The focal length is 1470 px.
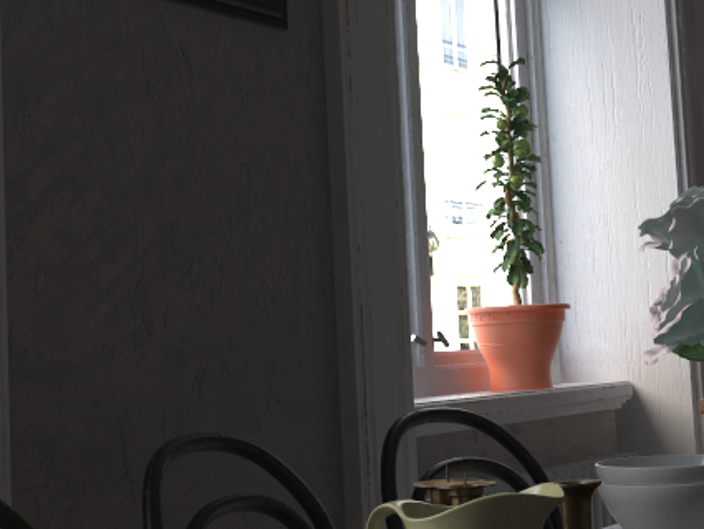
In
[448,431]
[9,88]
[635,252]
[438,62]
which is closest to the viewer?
[9,88]

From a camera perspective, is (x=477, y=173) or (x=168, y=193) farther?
(x=477, y=173)

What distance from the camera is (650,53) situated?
3807mm

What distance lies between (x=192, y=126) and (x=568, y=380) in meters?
1.98

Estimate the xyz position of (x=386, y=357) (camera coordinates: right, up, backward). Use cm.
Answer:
(6, -16, -252)

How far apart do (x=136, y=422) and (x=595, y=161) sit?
83.8 inches

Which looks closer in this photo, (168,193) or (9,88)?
(9,88)

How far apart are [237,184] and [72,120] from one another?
35 centimetres

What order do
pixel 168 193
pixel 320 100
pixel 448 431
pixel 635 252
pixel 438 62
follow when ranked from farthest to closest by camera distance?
pixel 438 62 → pixel 635 252 → pixel 448 431 → pixel 320 100 → pixel 168 193

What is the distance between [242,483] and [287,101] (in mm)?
617

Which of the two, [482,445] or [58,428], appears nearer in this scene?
[58,428]

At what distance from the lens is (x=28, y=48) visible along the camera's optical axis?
6.33 ft

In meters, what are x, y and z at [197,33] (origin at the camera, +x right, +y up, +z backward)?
(-0.23, 0.35, -2.21)

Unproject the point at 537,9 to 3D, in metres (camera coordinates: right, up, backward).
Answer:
(0.51, 0.70, -3.99)

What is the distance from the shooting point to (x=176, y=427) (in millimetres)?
2114

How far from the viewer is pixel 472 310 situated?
11.5 feet

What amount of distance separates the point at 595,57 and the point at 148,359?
2.16 metres

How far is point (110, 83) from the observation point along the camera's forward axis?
2.05 meters

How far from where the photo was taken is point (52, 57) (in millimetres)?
1962

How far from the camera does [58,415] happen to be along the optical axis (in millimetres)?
1931

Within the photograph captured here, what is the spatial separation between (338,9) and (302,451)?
0.74 meters

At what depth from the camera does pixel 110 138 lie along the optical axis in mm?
2043

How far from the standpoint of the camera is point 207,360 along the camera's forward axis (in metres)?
2.18
